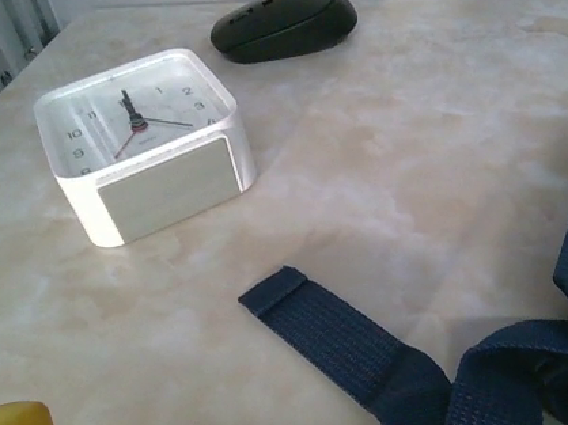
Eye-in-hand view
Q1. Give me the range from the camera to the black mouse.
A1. 34 cm or so.

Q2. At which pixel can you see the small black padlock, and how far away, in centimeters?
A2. I can't spot any small black padlock.

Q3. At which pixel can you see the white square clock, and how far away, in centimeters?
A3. <150, 147>, 24 cm

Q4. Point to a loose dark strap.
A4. <339, 337>

